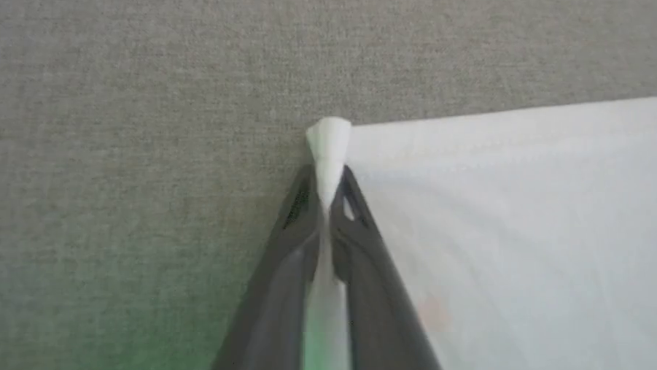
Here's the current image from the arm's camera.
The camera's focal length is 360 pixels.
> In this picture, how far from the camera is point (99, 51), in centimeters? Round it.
10 centimeters.
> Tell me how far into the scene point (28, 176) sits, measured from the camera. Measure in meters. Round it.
0.09 meters.
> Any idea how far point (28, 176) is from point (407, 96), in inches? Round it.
4 inches.
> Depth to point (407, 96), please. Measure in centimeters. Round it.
11 centimeters.
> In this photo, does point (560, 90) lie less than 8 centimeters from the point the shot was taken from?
No.
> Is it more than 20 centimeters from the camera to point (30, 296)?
No.
